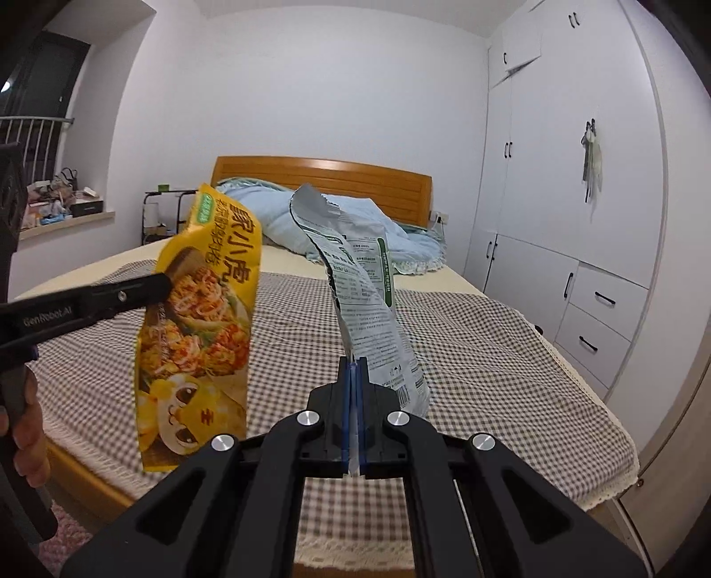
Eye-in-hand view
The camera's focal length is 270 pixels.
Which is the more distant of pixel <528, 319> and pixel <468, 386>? pixel <528, 319>
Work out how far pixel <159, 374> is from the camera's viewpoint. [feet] 0.4 ft
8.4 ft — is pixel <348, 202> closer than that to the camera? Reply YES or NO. YES
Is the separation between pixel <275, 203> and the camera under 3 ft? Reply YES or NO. NO
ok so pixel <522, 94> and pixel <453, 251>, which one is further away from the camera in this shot pixel <453, 251>
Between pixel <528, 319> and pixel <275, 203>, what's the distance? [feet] 5.1 ft
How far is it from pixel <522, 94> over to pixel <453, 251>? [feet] 4.6 ft
